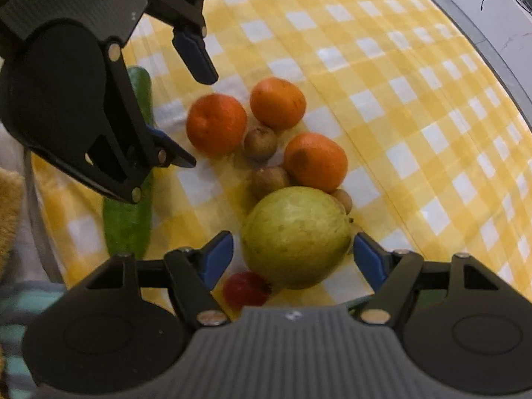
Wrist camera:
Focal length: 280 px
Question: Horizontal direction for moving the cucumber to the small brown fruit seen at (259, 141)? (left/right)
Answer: right

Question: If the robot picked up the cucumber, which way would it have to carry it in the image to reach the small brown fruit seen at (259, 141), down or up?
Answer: up

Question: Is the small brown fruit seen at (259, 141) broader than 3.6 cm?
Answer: no

